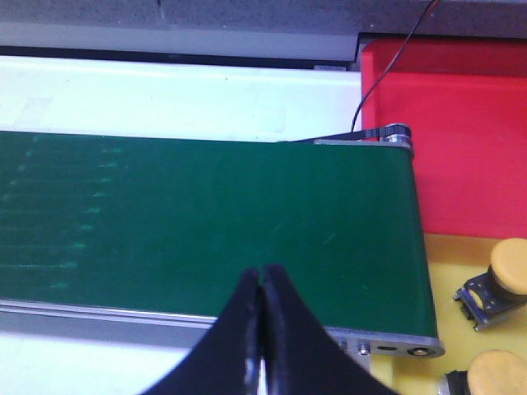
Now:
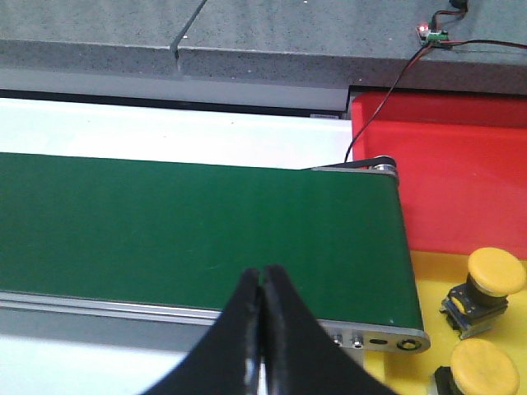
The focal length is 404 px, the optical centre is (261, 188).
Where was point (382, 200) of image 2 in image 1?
[394, 180]
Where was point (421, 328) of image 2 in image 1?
[435, 336]
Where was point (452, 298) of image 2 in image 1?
[469, 290]
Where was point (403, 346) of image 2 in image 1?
[415, 352]
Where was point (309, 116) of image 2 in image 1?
[313, 68]
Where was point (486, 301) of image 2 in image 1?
[507, 296]
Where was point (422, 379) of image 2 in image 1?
[432, 377]
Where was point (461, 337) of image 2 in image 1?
[476, 329]
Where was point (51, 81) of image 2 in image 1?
[22, 34]
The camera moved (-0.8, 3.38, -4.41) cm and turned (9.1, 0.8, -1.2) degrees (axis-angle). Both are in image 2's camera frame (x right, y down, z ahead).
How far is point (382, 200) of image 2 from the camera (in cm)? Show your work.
Match in image 1: (394, 180)
Lens distortion: small
With the camera's turn undone = (394, 180) rotated by (-9.1, -0.8, 1.2) degrees = (389, 247)
Parallax in y = 247 - 200 = 47 px
Pixels from centre = 247 - 188 = 59 px
Depth = (focal length · move down - pixels from centre · move ahead) / parallax = (404 · 3.38 - 59 · (-4.41)) / 47 = (1365.52 - (-260.19)) / 47 = 1625.71 / 47 = 34.6 cm
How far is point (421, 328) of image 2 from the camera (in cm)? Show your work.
Match in image 1: (435, 336)
Lens distortion: small
With the camera's turn undone = (435, 336) rotated by (-9.1, -0.8, 1.2) degrees = (437, 417)
Parallax in y = 417 - 328 = 89 px
Pixels from centre = 417 - 188 = 229 px
Depth = (focal length · move down - pixels from centre · move ahead) / parallax = (404 · 3.38 - 229 · (-4.41)) / 89 = (1365.52 - (-1009.89)) / 89 = 2375.41 / 89 = 26.7 cm
